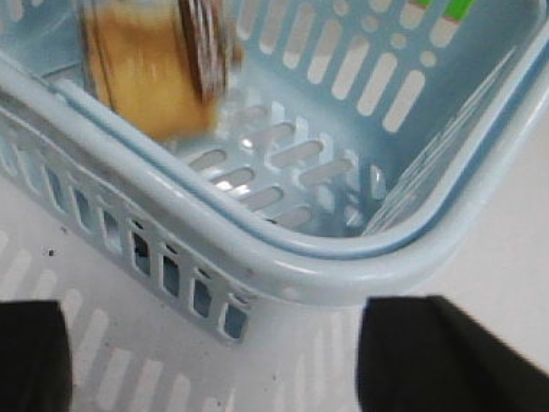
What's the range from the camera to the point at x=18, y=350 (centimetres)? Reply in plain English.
Close to 9.6 cm.
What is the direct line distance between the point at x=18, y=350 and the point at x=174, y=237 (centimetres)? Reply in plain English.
Around 14.2 cm.
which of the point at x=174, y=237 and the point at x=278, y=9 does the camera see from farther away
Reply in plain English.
The point at x=278, y=9 is the farther one.
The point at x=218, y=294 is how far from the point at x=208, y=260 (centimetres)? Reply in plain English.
Roughly 9.1 cm in a straight line.
